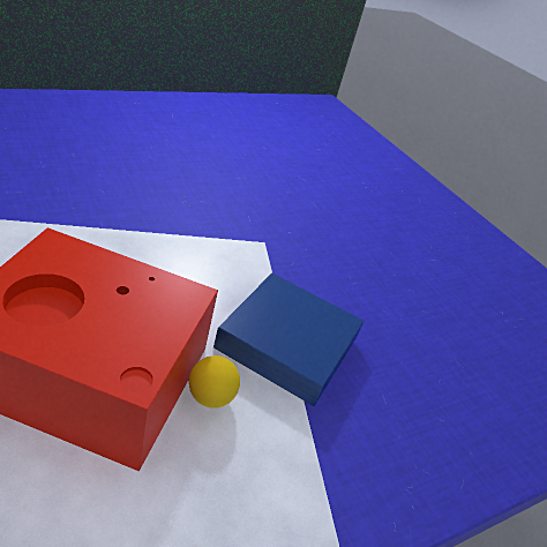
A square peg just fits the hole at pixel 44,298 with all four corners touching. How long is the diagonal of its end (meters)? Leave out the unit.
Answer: 0.054
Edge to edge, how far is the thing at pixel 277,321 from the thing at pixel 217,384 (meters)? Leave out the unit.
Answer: 0.026
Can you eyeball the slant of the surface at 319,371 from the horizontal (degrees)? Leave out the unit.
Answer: 0
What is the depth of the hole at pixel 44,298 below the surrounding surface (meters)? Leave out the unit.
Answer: 0.013
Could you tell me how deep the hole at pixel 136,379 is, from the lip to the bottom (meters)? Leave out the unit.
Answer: 0.003
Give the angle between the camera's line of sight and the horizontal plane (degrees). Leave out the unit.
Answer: 37
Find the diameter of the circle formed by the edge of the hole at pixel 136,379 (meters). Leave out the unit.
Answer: 0.021
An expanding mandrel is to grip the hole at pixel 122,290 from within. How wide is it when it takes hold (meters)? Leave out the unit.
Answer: 0.010
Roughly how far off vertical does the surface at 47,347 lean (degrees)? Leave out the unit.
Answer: 90
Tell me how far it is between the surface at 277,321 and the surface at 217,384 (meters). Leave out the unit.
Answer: 0.099
